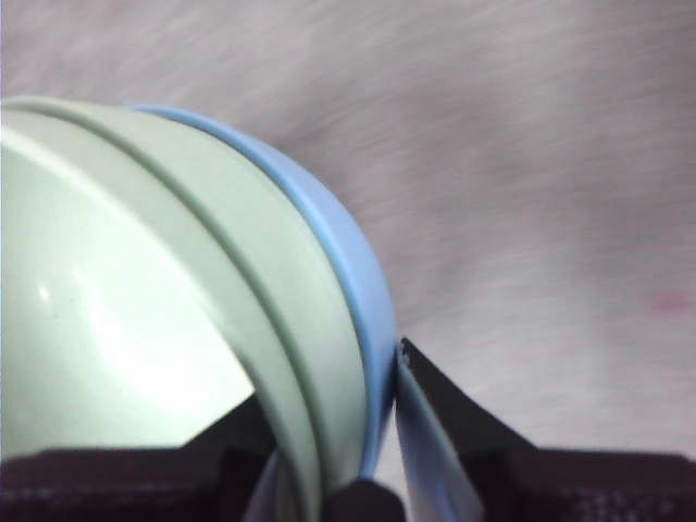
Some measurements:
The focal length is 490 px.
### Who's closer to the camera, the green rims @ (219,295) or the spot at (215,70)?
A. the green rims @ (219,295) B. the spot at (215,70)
A. the green rims @ (219,295)

